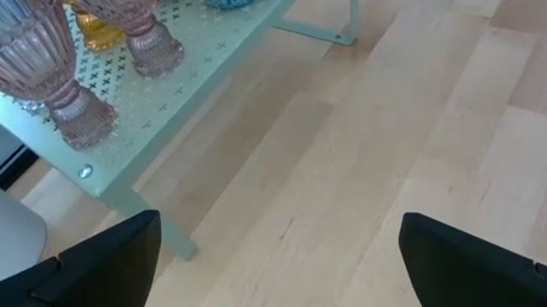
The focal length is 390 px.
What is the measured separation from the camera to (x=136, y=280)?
8.6 centimetres

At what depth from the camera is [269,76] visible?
1.466 ft

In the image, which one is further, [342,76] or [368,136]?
[342,76]

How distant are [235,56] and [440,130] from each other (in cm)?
20.7

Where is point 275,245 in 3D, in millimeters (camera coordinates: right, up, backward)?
(1, -79, -328)

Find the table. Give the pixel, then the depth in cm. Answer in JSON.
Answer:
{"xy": [171, 91], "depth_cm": 26.0}

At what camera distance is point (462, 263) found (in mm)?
83

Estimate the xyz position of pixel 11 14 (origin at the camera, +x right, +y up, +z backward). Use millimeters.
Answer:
(-145, 77, -202)

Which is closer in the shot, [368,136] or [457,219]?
[457,219]

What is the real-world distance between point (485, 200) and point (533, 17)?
0.764 ft

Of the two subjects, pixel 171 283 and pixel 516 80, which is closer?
pixel 171 283

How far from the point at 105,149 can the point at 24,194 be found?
0.822 ft

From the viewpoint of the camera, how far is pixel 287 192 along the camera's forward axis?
35.6 centimetres

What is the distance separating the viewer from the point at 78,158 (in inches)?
9.52

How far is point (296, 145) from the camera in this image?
384 millimetres

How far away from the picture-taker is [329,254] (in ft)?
1.04

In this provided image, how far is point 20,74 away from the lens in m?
0.19

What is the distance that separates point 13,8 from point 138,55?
0.08m
